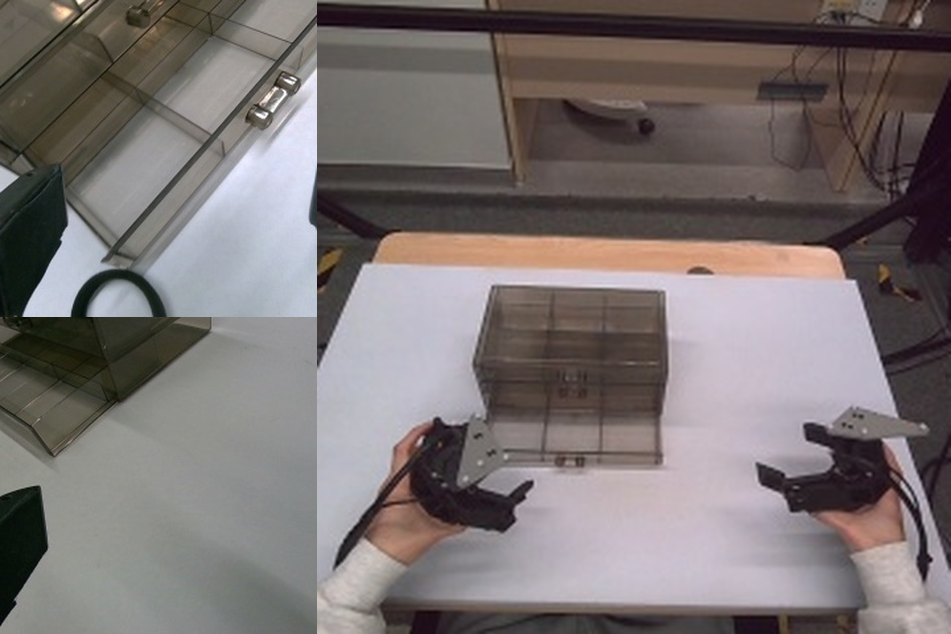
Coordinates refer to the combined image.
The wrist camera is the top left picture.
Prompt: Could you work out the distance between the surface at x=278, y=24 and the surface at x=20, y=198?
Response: 196 mm

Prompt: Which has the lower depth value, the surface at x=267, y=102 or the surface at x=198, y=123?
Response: The surface at x=267, y=102

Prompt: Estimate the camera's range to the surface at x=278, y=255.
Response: 130 mm

